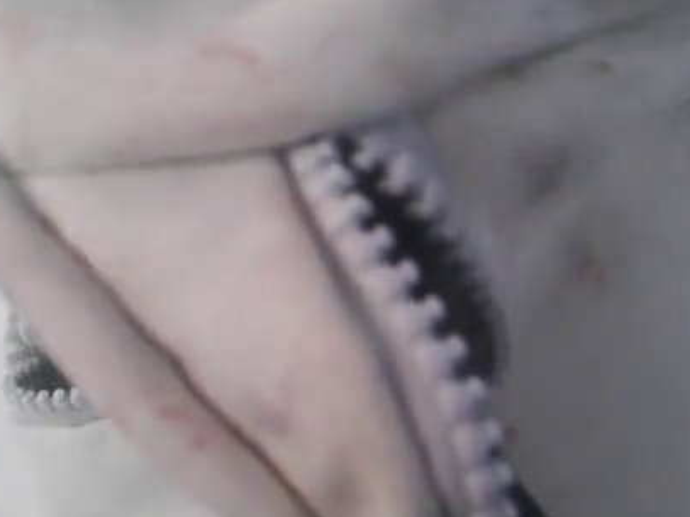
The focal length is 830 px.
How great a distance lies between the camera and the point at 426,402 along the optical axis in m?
0.088

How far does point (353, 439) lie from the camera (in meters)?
0.087

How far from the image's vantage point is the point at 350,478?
0.087 meters

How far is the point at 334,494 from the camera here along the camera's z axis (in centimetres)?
8.8

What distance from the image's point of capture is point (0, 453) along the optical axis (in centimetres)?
20.3

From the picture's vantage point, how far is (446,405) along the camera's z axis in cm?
8.7
